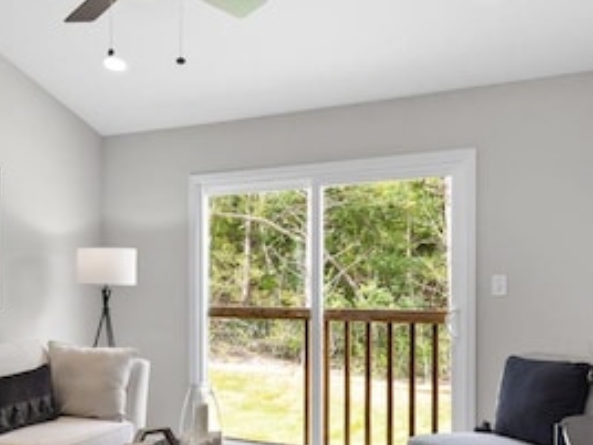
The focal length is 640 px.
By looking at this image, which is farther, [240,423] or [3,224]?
[240,423]

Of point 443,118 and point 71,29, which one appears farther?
point 443,118

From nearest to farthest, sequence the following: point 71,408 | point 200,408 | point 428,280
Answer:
point 200,408
point 71,408
point 428,280

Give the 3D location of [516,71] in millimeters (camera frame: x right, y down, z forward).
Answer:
(1138, -792, 3974)

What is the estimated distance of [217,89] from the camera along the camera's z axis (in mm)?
4133

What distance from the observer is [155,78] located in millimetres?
3999

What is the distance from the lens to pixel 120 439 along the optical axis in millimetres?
3279

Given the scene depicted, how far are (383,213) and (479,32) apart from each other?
1.13 m

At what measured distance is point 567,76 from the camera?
3.99m

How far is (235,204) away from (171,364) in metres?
1.23

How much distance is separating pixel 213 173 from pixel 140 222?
2.20 feet

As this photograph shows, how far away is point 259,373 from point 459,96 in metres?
2.12

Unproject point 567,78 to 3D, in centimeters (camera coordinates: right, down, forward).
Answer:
(140, -75, 399)

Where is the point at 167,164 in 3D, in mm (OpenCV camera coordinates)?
(-959, -414, 4651)

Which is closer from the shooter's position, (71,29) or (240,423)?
(71,29)

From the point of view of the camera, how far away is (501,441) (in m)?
3.19

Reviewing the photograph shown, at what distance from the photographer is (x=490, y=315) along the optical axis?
397 centimetres

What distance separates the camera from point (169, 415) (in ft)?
14.6

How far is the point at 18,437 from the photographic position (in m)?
2.87

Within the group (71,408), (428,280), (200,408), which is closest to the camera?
(200,408)

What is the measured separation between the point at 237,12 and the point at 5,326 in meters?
2.47

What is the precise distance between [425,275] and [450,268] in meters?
0.14

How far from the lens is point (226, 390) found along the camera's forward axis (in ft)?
14.6
